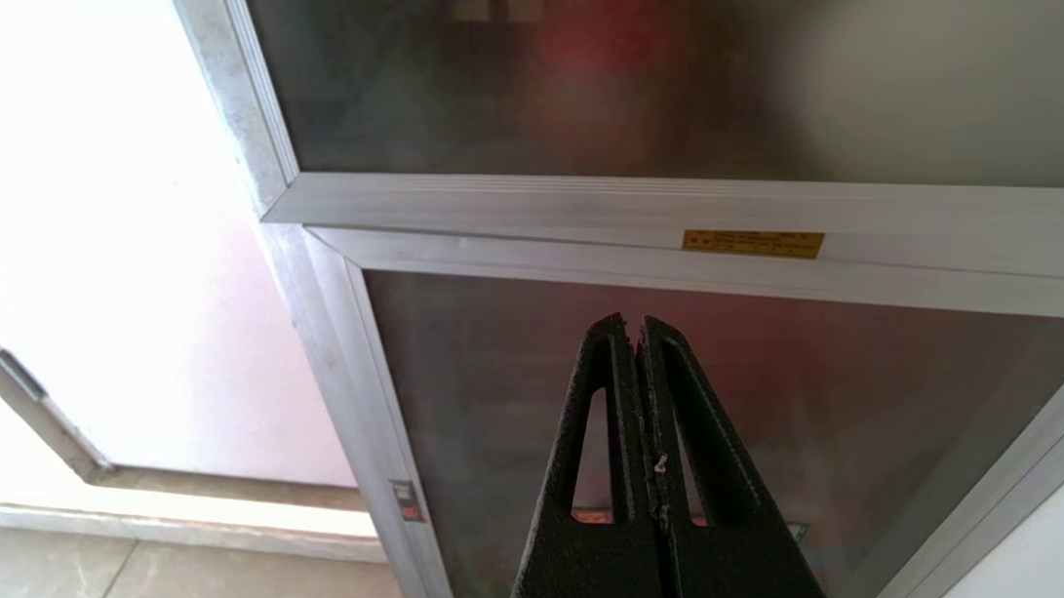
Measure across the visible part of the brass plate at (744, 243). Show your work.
Real size ≈ 8.9 cm
Edge pixels: (682, 242), (821, 246)
Size in pixels = sqrt((821 - 682)^2 + (246 - 242)^2) = 139 px
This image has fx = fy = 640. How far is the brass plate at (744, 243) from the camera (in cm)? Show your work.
Depth = focal length * real size / size in pixels = 640 * 8.9 / 139 = 41.0 cm
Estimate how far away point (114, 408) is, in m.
0.993
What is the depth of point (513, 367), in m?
0.525
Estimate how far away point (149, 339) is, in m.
0.866
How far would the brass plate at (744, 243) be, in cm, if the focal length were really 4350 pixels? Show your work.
Depth = focal length * real size / size in pixels = 4350 * 8.9 / 139 = 278.5 cm
